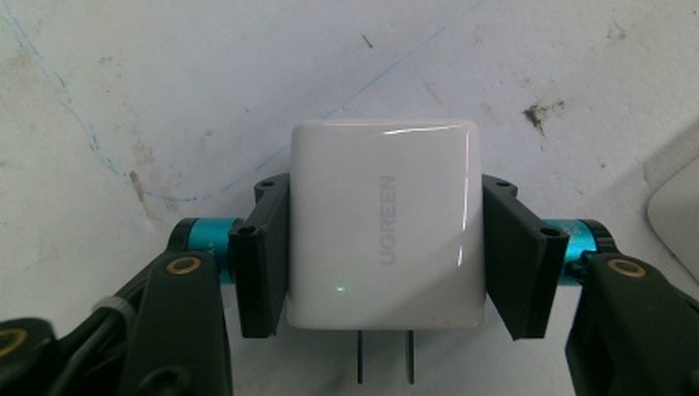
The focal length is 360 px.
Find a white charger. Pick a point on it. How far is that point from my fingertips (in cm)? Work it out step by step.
Where the fingertips would meet: at (380, 221), depth ≈ 11.4 cm
White charger: at (386, 274), depth ≈ 8.0 cm
Ahead = object depth - fingertip depth = 8.0 - 11.4 = -3.4 cm
Right of the fingertips ≈ -0.1 cm
Down from the fingertips ≈ 1.0 cm
Total distance = √(ahead² + right² + down²) = √((-3.4)² + (-0.1)² + 1.0²) = 3.5 cm
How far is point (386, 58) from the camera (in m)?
0.115
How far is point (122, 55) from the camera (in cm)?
11.8
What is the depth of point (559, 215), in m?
0.107
